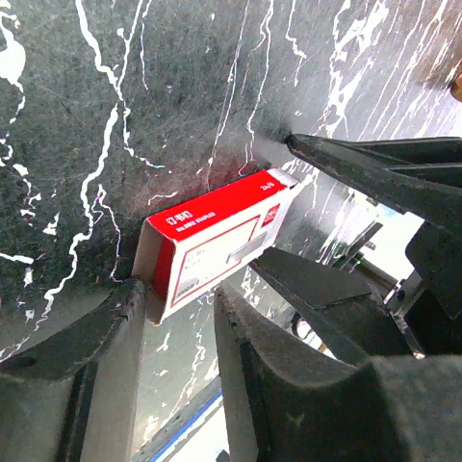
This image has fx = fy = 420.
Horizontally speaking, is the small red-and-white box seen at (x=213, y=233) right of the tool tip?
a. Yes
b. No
a
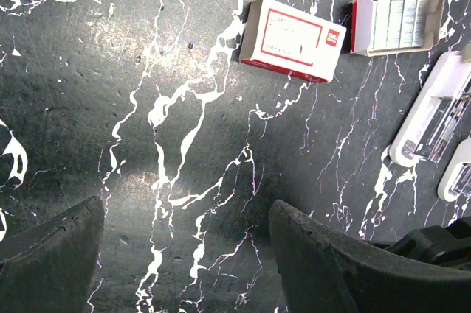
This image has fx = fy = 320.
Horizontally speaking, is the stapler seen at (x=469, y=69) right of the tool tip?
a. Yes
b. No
a
